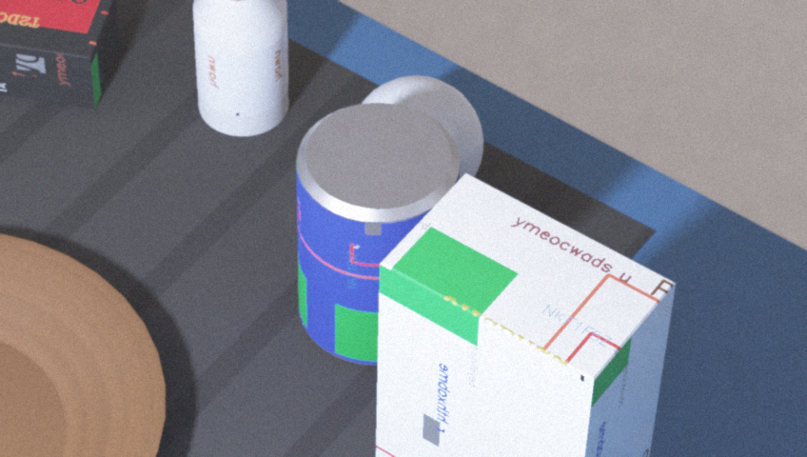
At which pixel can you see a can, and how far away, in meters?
(362, 213), 1.149 meters

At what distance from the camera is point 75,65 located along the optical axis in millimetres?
1316

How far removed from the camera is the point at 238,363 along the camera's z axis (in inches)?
48.41

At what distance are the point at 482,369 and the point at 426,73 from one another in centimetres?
33.1

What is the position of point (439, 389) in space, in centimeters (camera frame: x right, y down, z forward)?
(1.5, 6.8, 109.1)

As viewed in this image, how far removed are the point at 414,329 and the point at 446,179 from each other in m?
0.110

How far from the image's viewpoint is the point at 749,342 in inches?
49.02

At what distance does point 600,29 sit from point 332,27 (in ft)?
4.165

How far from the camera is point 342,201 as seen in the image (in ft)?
3.777

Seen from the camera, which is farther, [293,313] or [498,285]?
[293,313]

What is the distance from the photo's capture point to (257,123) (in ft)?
4.341

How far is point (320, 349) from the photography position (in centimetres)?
123.6

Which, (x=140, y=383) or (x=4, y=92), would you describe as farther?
(x=4, y=92)

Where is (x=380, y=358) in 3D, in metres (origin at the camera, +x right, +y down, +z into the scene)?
(-0.010, 0.055, 1.104)

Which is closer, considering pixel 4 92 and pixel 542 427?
pixel 542 427

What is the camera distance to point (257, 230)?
4.217 ft

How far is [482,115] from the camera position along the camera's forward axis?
1.342 metres

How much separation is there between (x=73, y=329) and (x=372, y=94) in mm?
187
